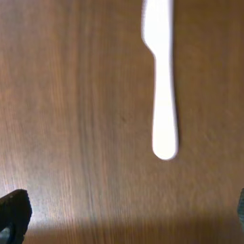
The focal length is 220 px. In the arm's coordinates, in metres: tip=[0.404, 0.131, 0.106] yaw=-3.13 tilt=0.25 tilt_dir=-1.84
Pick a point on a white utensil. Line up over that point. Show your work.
White utensil: pixel (164, 108)
Going straight down, the gripper lands at: (127, 132)
Gap right in the picture ≈ 0.034 m
Gap up in the picture ≈ 0.024 m
Picture right, in the arm's axes = (cos(yaw), sin(yaw)) = (cos(-3.13), sin(-3.13)) = (-1.000, -0.012)
Picture up, in the arm's axes = (-sin(yaw), cos(yaw)) = (0.012, -1.000)
Move = gap right × picture right + gap up × picture up = 0.034 × (-1.000, -0.012) + 0.024 × (0.012, -1.000) = (-0.034, -0.024) m
New position = tip + move = (0.404, 0.131) + (-0.034, -0.024) = (0.370, 0.107) m
Distance to move = √((-0.034)² + (-0.024)²) = 0.042 m
Lined up before moving (within 0.02 m)? 0.042 ≥ 0.02, so no
